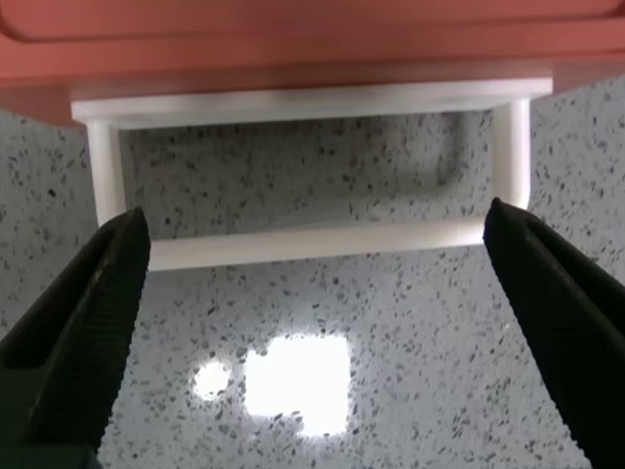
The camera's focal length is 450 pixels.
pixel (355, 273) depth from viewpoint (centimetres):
19.9
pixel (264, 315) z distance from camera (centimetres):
19.5
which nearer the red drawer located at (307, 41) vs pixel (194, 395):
red drawer located at (307, 41)
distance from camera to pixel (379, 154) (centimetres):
19.6
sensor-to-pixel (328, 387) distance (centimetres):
20.2
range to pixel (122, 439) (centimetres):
19.0
